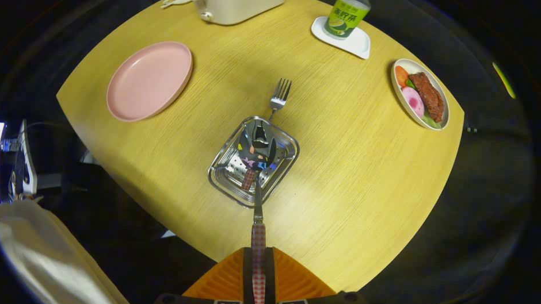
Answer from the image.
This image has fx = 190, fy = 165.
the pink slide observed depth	No pink slide visible
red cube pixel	Not in view
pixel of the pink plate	<149, 81>
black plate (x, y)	Not visible
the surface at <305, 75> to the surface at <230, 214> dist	312 mm
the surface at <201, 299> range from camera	51 mm
